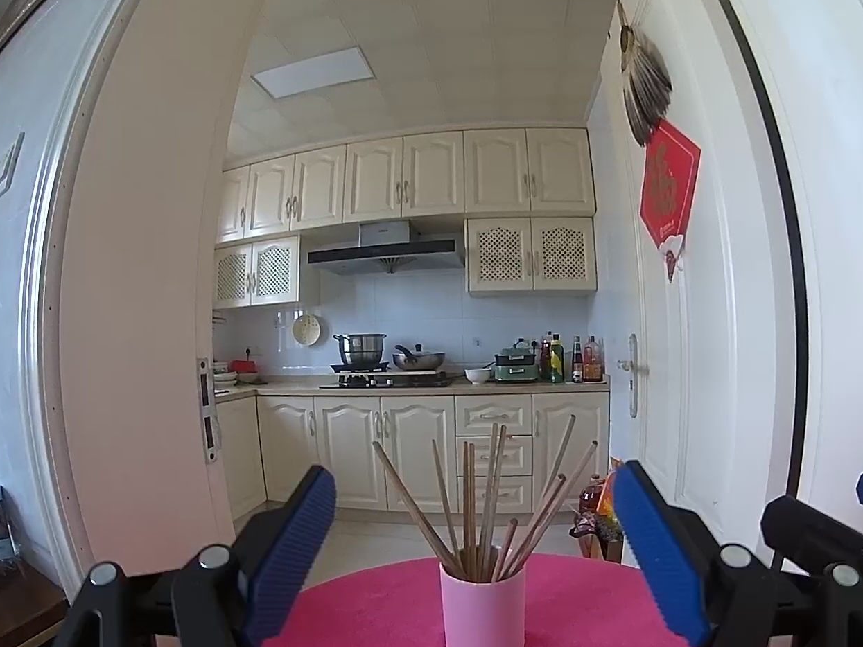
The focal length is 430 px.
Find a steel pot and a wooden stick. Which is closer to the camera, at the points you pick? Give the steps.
Steel pot: pixel (362, 352), depth ~ 251.1 cm
Wooden stick: pixel (439, 548), depth ~ 37.7 cm
Compare the depths: 37.7 < 251.1
Answer: wooden stick
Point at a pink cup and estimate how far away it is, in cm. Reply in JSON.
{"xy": [482, 614], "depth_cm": 33.1}
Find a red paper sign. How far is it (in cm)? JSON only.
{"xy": [670, 154], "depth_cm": 77.7}
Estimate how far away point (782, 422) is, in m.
0.46
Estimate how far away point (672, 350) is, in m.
0.90
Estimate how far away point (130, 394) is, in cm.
35.0
